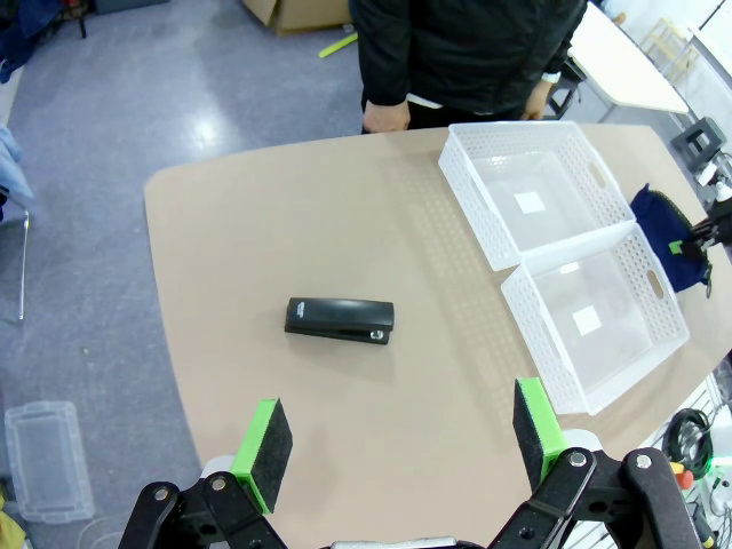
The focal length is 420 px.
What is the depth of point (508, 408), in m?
0.481
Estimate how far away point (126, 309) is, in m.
1.259
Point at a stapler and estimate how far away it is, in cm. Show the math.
Location: (340, 319)
Endpoints: (286, 313), (393, 324)
Span in pixels = sqrt((393 - 286)^2 + (324 - 313)^2) = 108 px
True span: about 11.3 cm
Distance from the camera = focal length * true span / span in pixels = 420 * 11.3 / 108 = 43.9 cm
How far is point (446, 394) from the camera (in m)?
0.473
